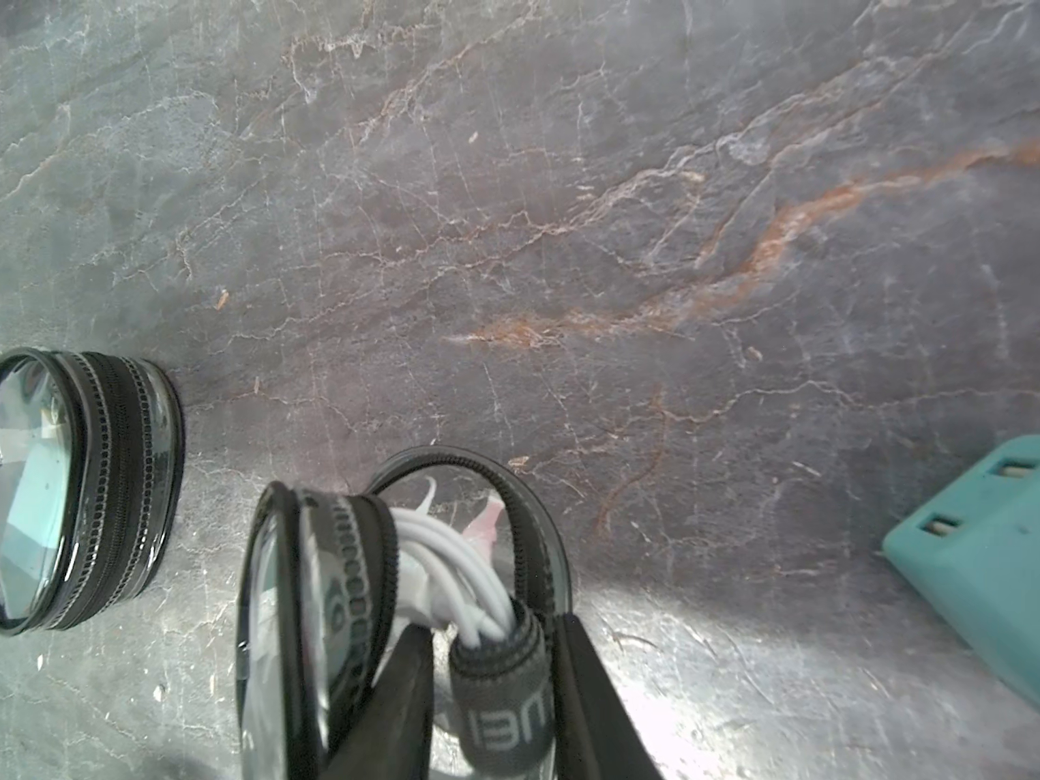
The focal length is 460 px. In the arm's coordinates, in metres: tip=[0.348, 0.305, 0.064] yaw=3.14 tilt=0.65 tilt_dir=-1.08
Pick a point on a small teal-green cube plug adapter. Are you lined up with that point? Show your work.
Small teal-green cube plug adapter: pixel (1026, 550)
Where the gripper would land, going straight down: (488, 658)
Gap right in the picture: about 0.100 m
Gap up in the picture: about 0.023 m
Picture right, in the arm's axes = (cos(yaw), sin(yaw)) = (cos(3.14), sin(3.14)) = (-1.000, 0.002)
Picture up, in the arm's axes = (-sin(yaw), cos(yaw)) = (-0.002, -1.000)
Move = gap right * picture right + gap up * picture up = 0.100 * (-1.000, 0.002) + 0.023 * (-0.002, -1.000) = (-0.100, -0.023) m
New position = tip + move = (0.348, 0.305) + (-0.100, -0.023) = (0.248, 0.282) m
Distance to move = sqrt((-0.100)^2 + (-0.023)^2) = 0.103 m
Lined up (within 0.02 m)? 0.103 >= 0.02, so no
